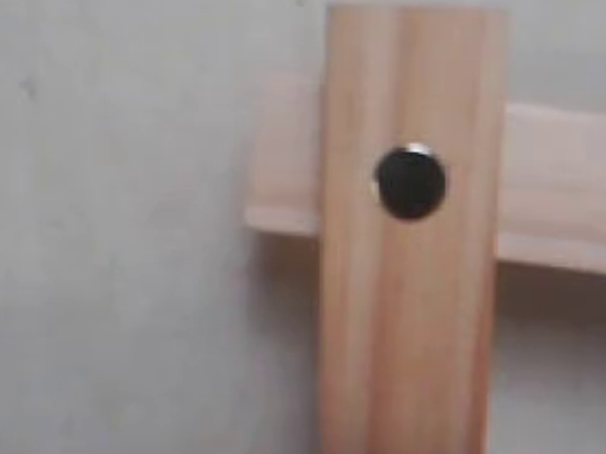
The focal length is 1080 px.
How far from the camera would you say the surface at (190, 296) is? 13.2 cm.
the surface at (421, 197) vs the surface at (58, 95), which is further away The surface at (58, 95).
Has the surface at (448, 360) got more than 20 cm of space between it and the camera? No.
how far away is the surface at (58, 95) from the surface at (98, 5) 1.1 cm.
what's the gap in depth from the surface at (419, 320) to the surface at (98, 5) 2.4 cm.
